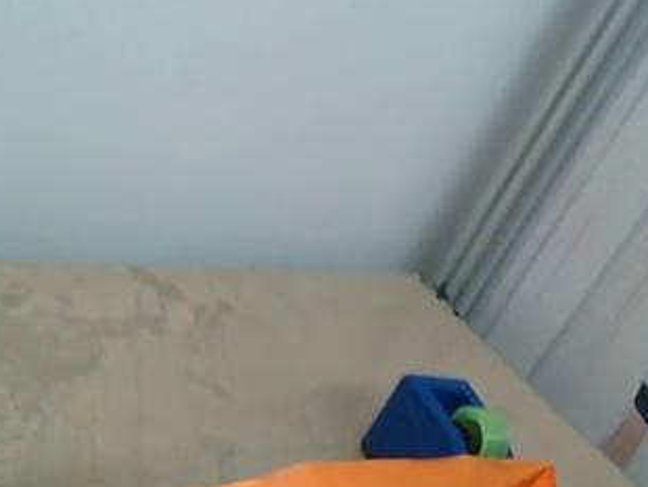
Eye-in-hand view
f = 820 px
Operator: How far away from the viewer does the point at <391, 118> sit (inches)?
Robot: 31.7 inches
Operator: Compute the depth of the point at <387, 297> in camera coordinates. Answer in inches.
Robot: 31.5 inches
Operator: For this photo, is the point at <283, 448> or the point at <400, 230> closer to the camera?
Robot: the point at <283, 448>
Operator: Distance of the point at <304, 5> from the lens (inches)?
Robot: 26.0 inches
Operator: 20 inches: is the point at <235, 128> farther than that from the camera? True or false?
Robot: true
Operator: Is the point at <598, 469> nearer than 40 inches to the camera or not? True or false?
Robot: true
Operator: Give the 3D distance separating the point at <387, 297> and the point at <283, 448>. Answer in inches.
Robot: 12.0 inches
